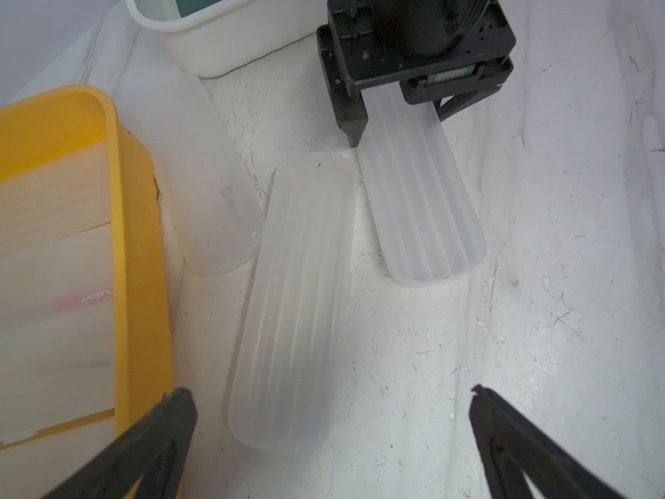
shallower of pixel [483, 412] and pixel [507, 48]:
pixel [483, 412]
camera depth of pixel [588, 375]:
0.191 meters
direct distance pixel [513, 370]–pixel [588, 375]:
0.049 meters
